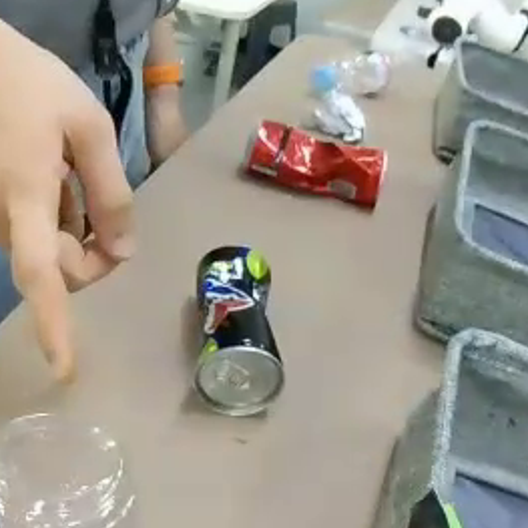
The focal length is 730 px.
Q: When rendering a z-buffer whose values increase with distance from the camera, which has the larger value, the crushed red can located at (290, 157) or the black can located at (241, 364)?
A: the crushed red can
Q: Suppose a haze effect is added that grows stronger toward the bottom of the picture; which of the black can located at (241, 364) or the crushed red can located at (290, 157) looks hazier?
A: the black can
